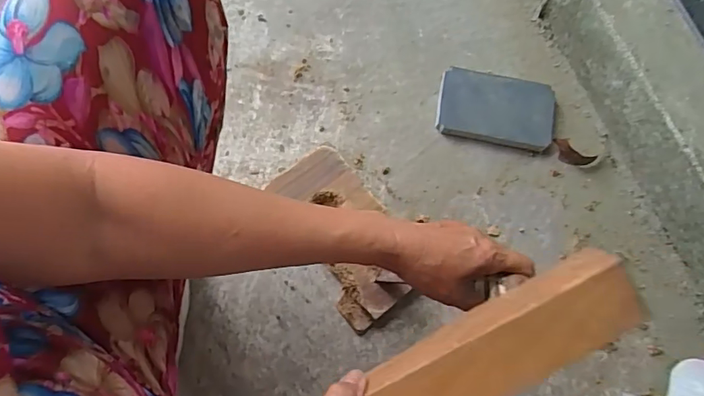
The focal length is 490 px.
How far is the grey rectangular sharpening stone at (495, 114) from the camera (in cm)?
69.1
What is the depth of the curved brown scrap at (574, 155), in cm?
68.5
